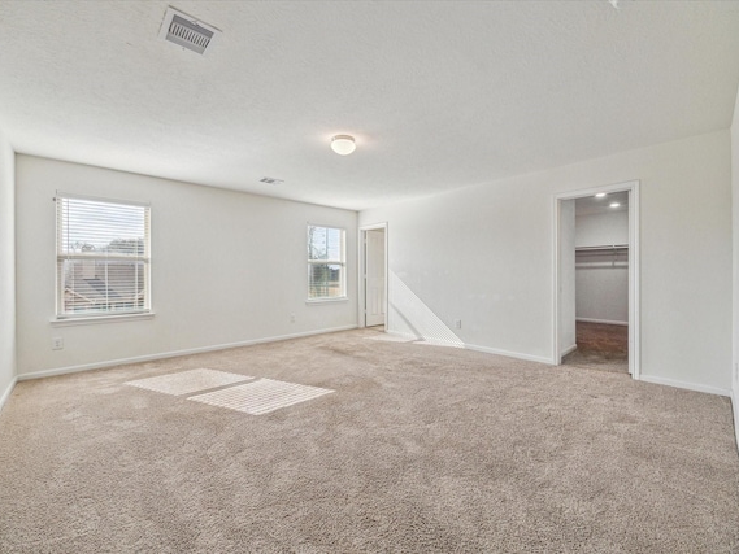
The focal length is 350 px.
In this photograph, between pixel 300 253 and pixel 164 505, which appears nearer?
pixel 164 505

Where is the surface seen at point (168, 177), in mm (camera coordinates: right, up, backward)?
(-2664, 1328, -4772)

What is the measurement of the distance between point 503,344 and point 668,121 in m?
3.01

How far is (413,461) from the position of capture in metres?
2.12

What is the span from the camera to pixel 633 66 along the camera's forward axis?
2197 mm

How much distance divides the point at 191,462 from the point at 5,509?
80cm

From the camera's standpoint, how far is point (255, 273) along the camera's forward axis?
5.75 metres

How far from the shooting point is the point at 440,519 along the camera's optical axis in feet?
5.28

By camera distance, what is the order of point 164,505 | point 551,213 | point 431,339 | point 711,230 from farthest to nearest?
point 431,339, point 551,213, point 711,230, point 164,505

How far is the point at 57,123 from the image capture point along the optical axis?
3.10 metres

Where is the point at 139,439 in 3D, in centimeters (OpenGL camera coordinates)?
(-158, -112, -248)

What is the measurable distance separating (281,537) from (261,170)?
12.9ft

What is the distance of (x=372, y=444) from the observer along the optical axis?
7.65ft

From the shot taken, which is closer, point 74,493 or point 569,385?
point 74,493

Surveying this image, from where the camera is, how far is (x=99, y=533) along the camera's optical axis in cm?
158

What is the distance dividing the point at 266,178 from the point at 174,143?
139cm

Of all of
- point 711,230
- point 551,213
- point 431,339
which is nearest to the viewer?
point 711,230

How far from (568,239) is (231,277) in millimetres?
4947

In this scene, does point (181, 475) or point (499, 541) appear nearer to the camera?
point (499, 541)

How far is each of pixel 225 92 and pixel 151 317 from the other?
338 centimetres

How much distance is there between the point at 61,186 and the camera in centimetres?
409

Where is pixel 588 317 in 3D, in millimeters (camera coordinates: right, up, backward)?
(5069, -927, -8038)

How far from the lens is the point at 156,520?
65.0 inches
